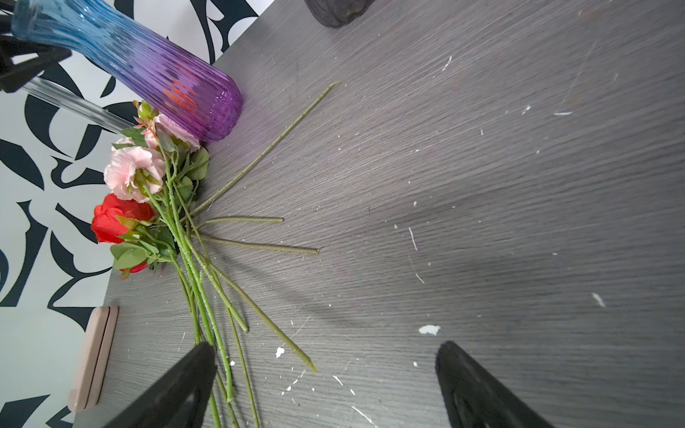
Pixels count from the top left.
Say how far the spot at (587, 293) is from the spot at (486, 366). (in centimetres)

~6.0 centimeters.

Say how far the spot at (482, 193) is from the spot at (398, 351). (in centimetres)

~11.2 centimeters.

Say how far the spot at (599, 149) is from the spot at (474, 354). (in centimetres)

~12.4 centimeters.

For this image, determine the depth of the spot at (587, 293). (in centimetres)

~11.7 centimeters.

What depth would a depth sensor at the camera report for the spot at (482, 193) in centimetres?

~15.5 centimeters.

How far away from the viewer does the spot at (474, 354) sit in centimetres?

~13.7 centimeters.

Is the spot at (398, 351) in front of the spot at (486, 366), as seen from the camera? Reply YES or NO.

NO.

I'd like the distance from the camera to the spot at (599, 149). (in centimetres)

~12.8 centimeters.

